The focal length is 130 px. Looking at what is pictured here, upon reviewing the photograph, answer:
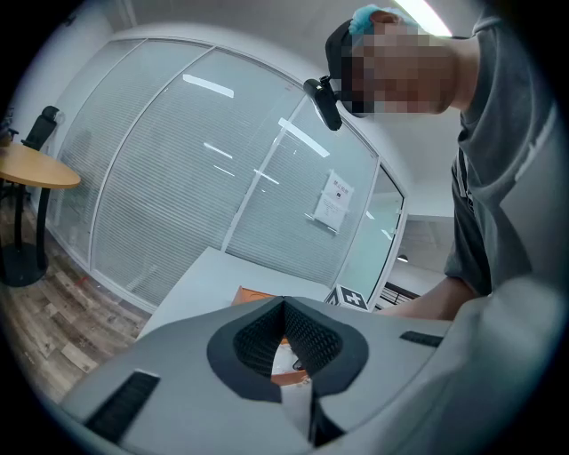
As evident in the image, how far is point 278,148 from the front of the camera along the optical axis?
3.073 feet

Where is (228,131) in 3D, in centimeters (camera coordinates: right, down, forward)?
(-40.1, -68.4, 79.6)

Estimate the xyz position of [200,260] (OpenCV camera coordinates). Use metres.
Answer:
(-0.403, 0.158, 0.568)

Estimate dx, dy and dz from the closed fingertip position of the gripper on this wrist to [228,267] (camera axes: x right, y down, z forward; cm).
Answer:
(-30.4, 15.5, 53.9)

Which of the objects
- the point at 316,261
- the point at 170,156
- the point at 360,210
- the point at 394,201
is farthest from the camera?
the point at 394,201

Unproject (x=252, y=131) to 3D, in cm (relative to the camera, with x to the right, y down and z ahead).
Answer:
(-24.5, -71.7, 85.2)

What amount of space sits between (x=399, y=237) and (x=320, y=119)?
1.922 meters

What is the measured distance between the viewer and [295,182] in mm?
1015

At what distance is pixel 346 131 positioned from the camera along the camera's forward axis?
3.759ft

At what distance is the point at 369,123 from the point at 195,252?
224.4cm

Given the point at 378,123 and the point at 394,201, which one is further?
the point at 394,201

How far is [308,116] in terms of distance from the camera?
3.233 feet

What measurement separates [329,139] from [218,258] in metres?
1.320

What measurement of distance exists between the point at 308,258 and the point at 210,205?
2.866ft

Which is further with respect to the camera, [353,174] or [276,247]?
[353,174]

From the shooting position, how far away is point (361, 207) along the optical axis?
130.0 cm

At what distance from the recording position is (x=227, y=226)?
872mm

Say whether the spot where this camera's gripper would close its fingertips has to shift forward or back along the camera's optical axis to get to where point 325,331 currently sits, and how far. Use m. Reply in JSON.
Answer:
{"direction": "back", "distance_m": 0.051}

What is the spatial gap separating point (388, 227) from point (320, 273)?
1287 mm

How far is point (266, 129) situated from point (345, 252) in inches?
52.06

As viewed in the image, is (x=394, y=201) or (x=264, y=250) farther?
(x=394, y=201)

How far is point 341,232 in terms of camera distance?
1.234 meters

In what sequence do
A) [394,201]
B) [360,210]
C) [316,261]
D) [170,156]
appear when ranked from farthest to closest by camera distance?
[394,201], [360,210], [316,261], [170,156]

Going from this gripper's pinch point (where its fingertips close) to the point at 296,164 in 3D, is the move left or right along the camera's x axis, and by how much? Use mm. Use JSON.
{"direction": "right", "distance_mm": 81}

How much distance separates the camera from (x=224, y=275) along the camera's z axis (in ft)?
1.832

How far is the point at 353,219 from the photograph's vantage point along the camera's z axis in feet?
4.174

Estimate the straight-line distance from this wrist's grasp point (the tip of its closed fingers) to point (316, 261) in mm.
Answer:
1118
